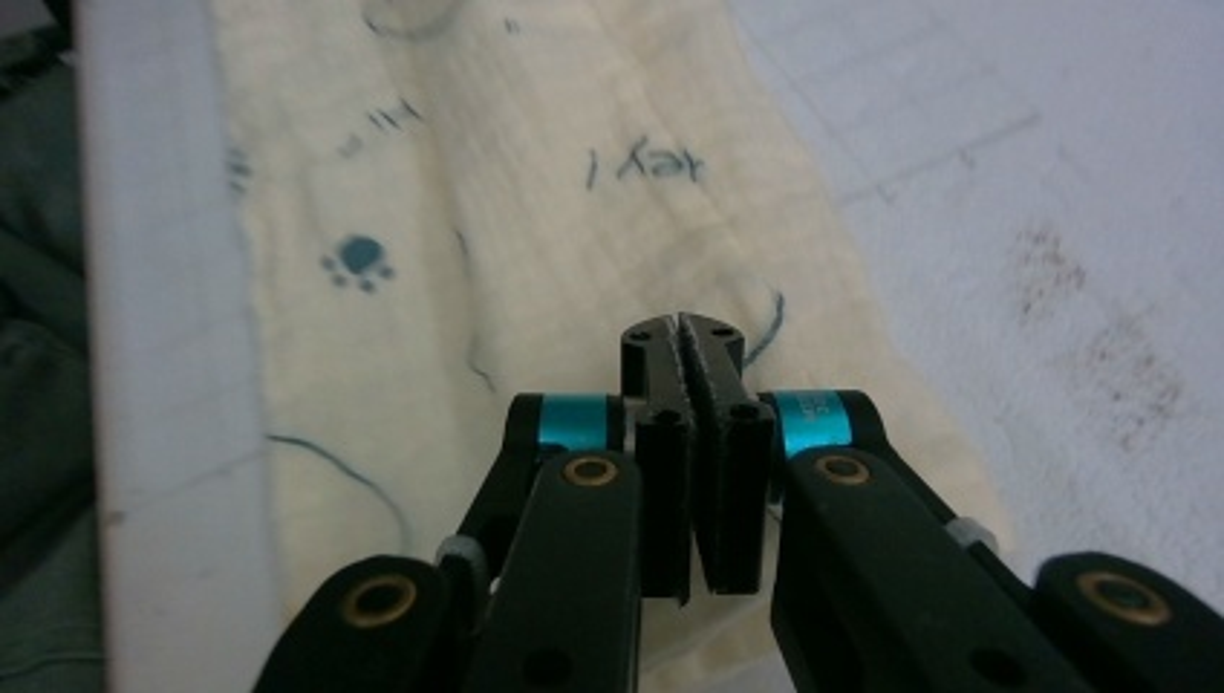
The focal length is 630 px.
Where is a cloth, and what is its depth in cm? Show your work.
Pixel: (523, 180)
Opposite edges: (255, 307), (849, 240)
Size in pixels = sqrt((849 - 255)^2 + (307 - 240)^2) = 598 px
Physical size: about 14.7 cm
Distance from the camera = focal length * physical size / size in pixels = 630 * 14.7 / 598 = 15.5 cm
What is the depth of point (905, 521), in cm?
6.1
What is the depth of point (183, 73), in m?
0.200
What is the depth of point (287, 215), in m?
0.169
